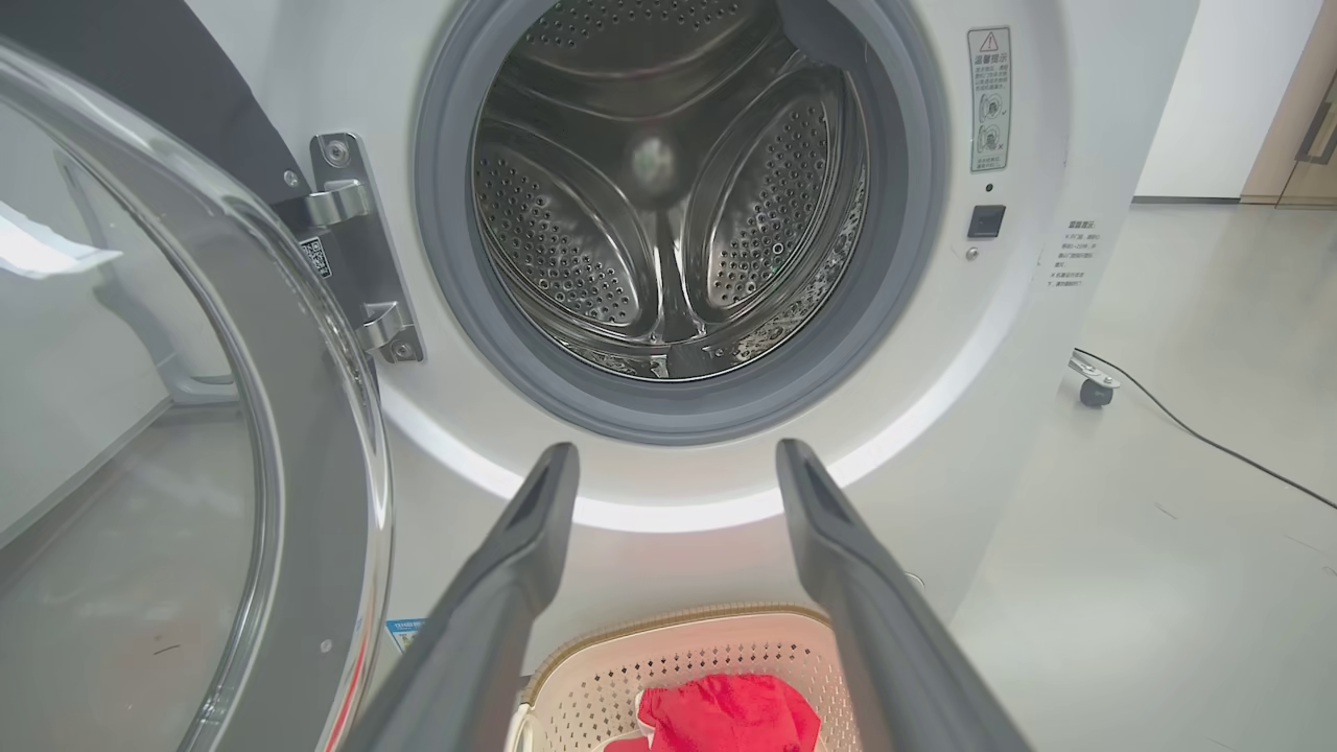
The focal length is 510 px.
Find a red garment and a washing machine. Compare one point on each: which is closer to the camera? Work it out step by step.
Red garment: pixel (726, 713), depth ~ 38.2 cm
Washing machine: pixel (439, 236), depth ~ 30.3 cm
Comparison: 30.3 < 38.2
Closer: washing machine
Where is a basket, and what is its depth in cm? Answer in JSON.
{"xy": [768, 638], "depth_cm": 44.0}
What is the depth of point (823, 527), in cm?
7.8
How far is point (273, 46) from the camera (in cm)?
23.6
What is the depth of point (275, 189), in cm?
22.3
